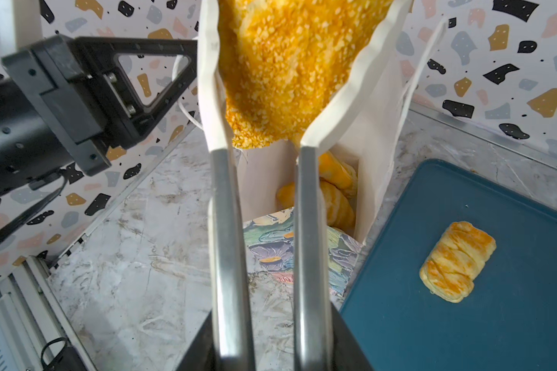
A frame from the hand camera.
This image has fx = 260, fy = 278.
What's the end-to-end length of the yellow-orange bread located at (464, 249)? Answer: 110 millimeters
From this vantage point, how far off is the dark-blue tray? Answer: 342 millimeters
